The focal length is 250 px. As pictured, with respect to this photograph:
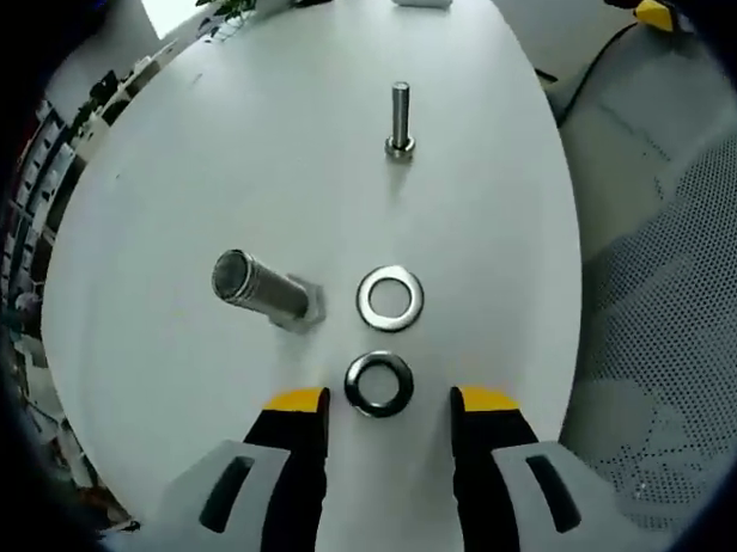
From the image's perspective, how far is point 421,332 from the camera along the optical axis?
13.4 centimetres

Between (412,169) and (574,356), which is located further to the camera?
(412,169)

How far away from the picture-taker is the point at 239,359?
0.14 meters

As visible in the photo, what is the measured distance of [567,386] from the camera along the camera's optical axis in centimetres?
11.3

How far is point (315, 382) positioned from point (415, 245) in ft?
0.33

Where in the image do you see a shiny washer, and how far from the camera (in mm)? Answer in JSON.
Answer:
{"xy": [390, 298], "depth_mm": 141}

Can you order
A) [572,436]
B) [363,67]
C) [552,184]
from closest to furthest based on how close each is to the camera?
1. [572,436]
2. [552,184]
3. [363,67]

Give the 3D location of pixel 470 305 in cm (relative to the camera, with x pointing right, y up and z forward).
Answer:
(5.8, -1.7, 13.6)

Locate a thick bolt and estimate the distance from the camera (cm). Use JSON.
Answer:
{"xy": [261, 288], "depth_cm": 8.7}

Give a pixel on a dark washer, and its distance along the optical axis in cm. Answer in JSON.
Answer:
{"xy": [379, 384], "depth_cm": 12.9}

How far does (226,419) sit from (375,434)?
99mm

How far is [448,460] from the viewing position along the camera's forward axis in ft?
0.37

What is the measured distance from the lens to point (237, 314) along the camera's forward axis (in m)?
0.15

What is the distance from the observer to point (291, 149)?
0.18m

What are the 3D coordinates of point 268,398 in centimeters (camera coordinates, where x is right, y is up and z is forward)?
(-6.1, -7.3, 13.2)

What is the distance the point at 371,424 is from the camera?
12.3 centimetres

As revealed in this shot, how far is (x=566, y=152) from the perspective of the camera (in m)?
0.17

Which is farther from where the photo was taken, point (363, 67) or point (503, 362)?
point (363, 67)

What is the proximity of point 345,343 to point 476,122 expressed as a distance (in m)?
0.20

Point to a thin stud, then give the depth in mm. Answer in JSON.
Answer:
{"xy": [401, 120], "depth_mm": 130}

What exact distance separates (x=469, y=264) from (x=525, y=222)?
55mm
